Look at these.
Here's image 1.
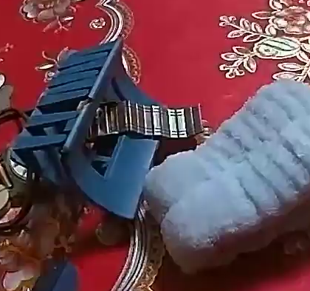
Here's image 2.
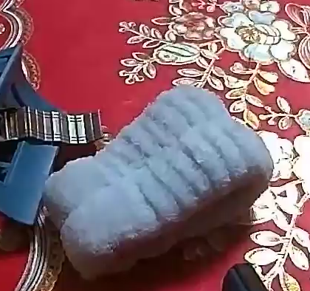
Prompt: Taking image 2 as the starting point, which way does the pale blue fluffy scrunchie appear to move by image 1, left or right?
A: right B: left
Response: A

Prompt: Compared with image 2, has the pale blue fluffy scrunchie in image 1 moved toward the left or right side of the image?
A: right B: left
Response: A

